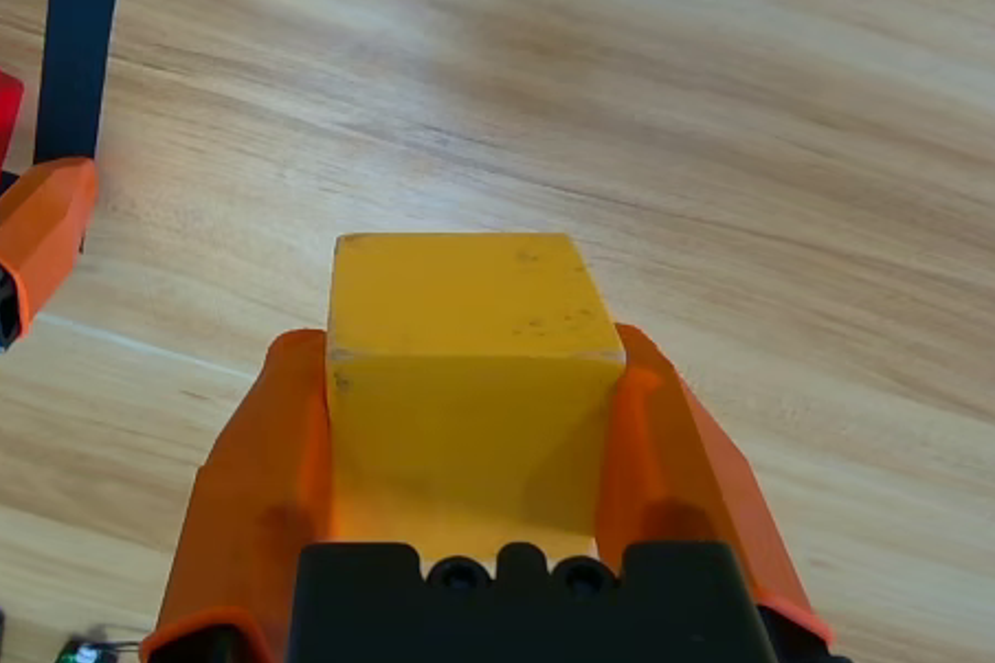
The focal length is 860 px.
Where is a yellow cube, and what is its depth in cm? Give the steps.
Position in the image: (475, 354)
Opposite edges: (330, 397), (609, 397)
Size in the image = 609 - 330 = 279 px
Real size ≈ 4.0 cm
Depth = focal length · real size / size in the image = 860 · 4.0 / 279 = 12.3 cm
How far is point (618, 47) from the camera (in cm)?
24.6
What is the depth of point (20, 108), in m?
0.271
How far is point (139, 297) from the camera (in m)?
0.295
